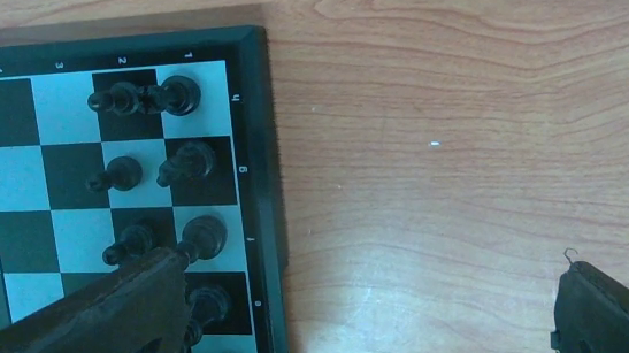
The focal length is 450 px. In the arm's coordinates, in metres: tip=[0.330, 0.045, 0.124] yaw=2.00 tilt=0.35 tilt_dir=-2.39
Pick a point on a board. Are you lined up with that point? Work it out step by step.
Board: at (58, 225)
Spot straight below the gripper: (403, 167)
Offset right in the image ≈ -0.164 m
Offset up in the image ≈ -0.031 m
Image right, in the arm's axes = (cos(yaw), sin(yaw)) = (cos(2.00), sin(2.00)) = (-0.416, 0.909)
Image up, in the arm's axes = (-sin(yaw), cos(yaw)) = (-0.909, -0.416)
Move = offset right · image right + offset up · image up = -0.164 · (-0.416, 0.909) + (-0.031) · (-0.909, -0.416) = (0.096, -0.136) m
Goal = tip + move = (0.330, 0.045) + (0.096, -0.136) = (0.426, -0.091) m
Distance to move = √(0.096² + (-0.136)²) = 0.166 m
Lined up (within 0.02 m)? 0.166 ≥ 0.02, so no
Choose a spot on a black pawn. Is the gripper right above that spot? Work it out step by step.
Black pawn: at (123, 174)
Spot straight below the gripper: (403, 167)
Offset right in the image ≈ -0.122 m
Offset up in the image ≈ -0.002 m
Image right, in the arm's axes = (cos(yaw), sin(yaw)) = (cos(2.00), sin(2.00)) = (-0.416, 0.909)
Image up, in the arm's axes = (-sin(yaw), cos(yaw)) = (-0.909, -0.416)
Move = offset right · image right + offset up · image up = -0.122 · (-0.416, 0.909) + (-0.002) · (-0.909, -0.416) = (0.053, -0.110) m
Goal = tip + move = (0.330, 0.045) + (0.053, -0.110) = (0.383, -0.065) m
Distance to move = √(0.053² + (-0.110)²) = 0.122 m
Lined up (within 0.02 m)? 0.122 ≥ 0.02, so no
